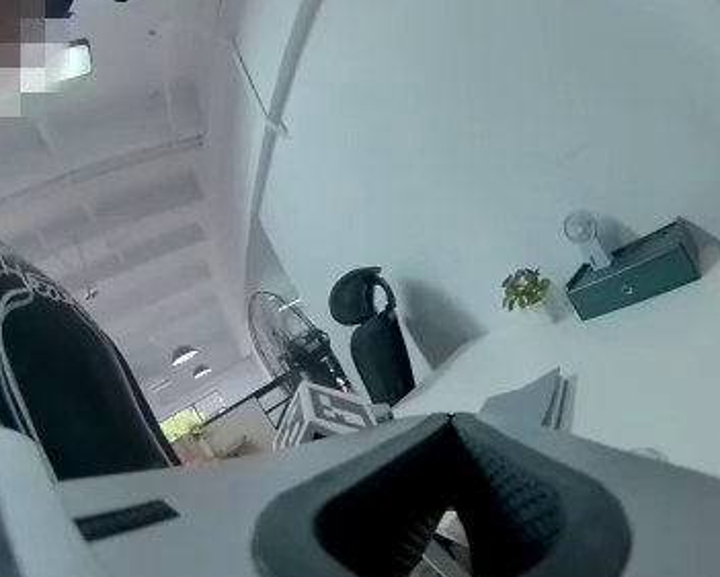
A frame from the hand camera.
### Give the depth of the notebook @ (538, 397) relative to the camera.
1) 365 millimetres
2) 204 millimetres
1

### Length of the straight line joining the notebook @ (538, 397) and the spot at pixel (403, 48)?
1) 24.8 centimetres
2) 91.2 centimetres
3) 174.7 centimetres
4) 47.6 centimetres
2

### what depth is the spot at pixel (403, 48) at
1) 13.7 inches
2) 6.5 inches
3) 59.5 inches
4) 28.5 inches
4

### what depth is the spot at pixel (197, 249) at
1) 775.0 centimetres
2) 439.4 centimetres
2

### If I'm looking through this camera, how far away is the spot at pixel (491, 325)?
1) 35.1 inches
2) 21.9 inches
1

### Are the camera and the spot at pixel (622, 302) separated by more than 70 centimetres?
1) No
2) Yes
1

